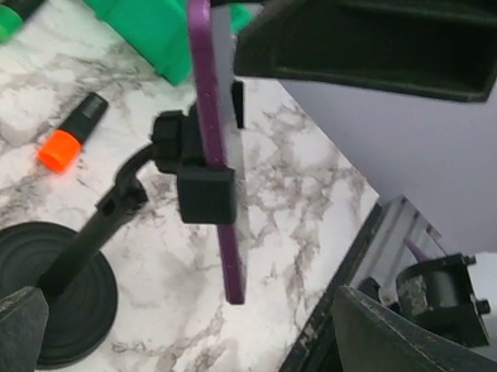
(1) If the image were mistakenly rotated 180 degrees, which side of centre would the green highlighter seen at x=6, y=20 land on, left or right?
Solution: right
(2) If the phone seen at x=211, y=39 and the green highlighter seen at x=6, y=20 swapped places, would the phone seen at x=211, y=39 end up farther left in the picture?
Solution: yes
(3) If I poke the right side of the phone seen at x=211, y=39, as seen in the image, does it move closer to the orange highlighter seen at x=60, y=151?
Solution: yes
(4) If the camera faces along -z, as in OpenGL, which would have the larger z coordinate, the phone seen at x=211, y=39 or the green highlighter seen at x=6, y=20?
Solution: the phone
(5) If I tell someone to run a cable straight from the camera to one object, which needs more cable, the phone seen at x=211, y=39 or the orange highlighter seen at x=60, y=151?
Solution: the orange highlighter
